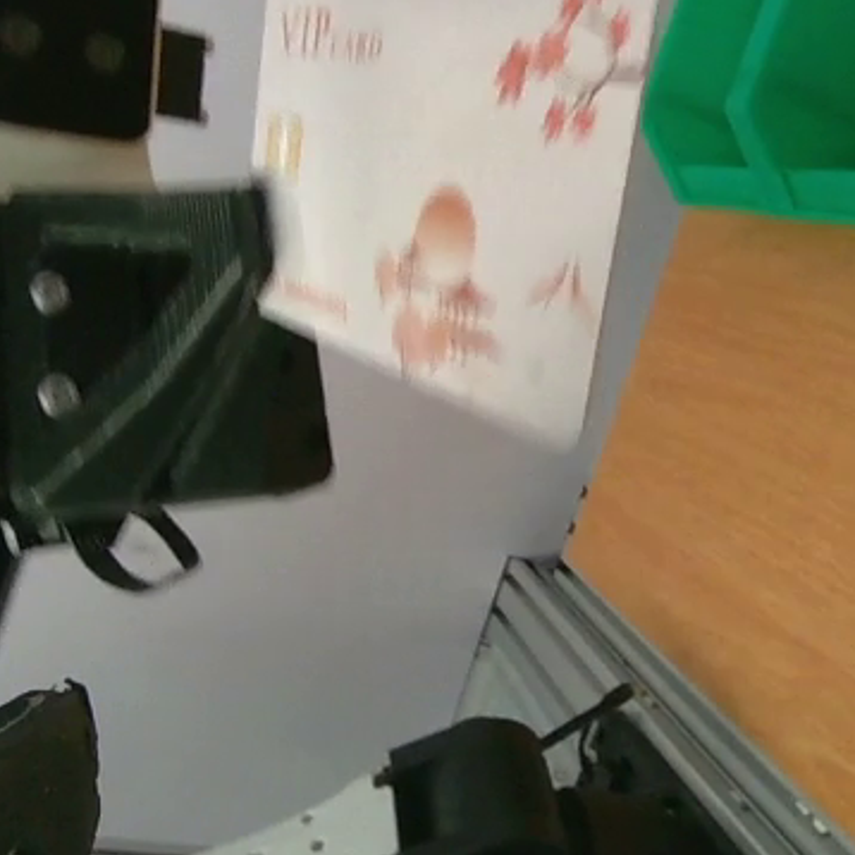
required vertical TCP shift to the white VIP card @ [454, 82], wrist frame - up by 6 centimeters
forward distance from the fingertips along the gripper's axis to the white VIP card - 5 centimeters
